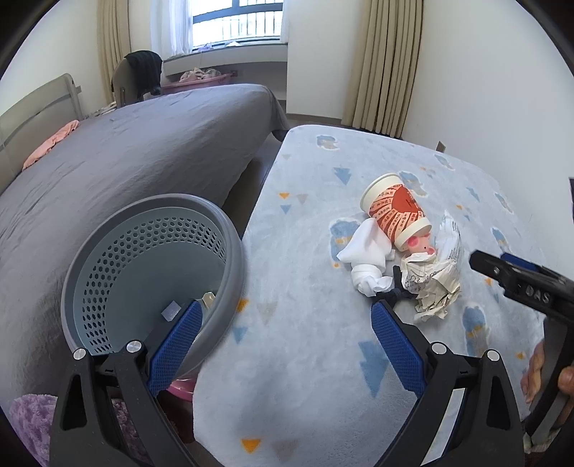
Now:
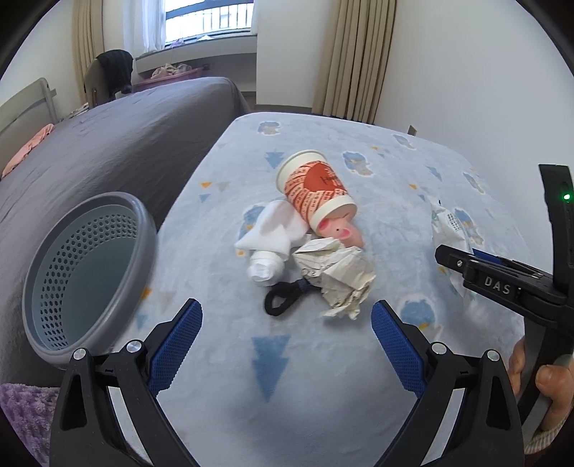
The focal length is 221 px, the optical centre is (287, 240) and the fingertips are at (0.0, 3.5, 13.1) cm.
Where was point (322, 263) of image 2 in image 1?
[425, 272]
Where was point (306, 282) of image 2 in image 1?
[401, 290]
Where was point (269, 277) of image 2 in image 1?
[387, 287]
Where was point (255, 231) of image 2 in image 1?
[359, 245]
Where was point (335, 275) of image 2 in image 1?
[440, 280]
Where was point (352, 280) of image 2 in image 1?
[449, 285]
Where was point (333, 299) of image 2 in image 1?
[428, 302]
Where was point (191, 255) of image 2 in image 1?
[287, 266]
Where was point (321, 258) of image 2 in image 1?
[423, 267]
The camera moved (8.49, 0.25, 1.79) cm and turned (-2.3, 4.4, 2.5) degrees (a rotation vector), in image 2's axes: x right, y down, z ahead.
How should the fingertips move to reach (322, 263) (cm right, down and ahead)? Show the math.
In image 1: (425, 272)
Lens distortion: too large to triangulate
Depth ≈ 15.6 cm
Right of the camera = (x - centre x) · depth / focal length = (322 - 287) · 15.6 / 221 = 2.5 cm
Down from the camera = (y - centre y) · depth / focal length = (263 - 240) · 15.6 / 221 = 1.6 cm
Offset = (right, down, depth) - fingertips = (2.5, 1.6, 15.6) - (0.0, 3.5, 13.1) = (2.5, -1.9, 2.5) cm
Would closing now pinch that exact spot? no
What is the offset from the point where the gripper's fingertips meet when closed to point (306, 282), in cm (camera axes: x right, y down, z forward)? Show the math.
In image 1: (401, 290)
Lens distortion: too large to triangulate
Depth ≈ 19.3 cm
Right of the camera = (x - centre x) · depth / focal length = (306 - 287) · 19.3 / 221 = 1.7 cm
Down from the camera = (y - centre y) · depth / focal length = (282 - 240) · 19.3 / 221 = 3.7 cm
Offset = (right, down, depth) - fingertips = (1.7, 3.7, 19.3) - (0.0, 3.5, 13.1) = (1.7, 0.2, 6.2) cm
Would closing now pinch that exact spot? no
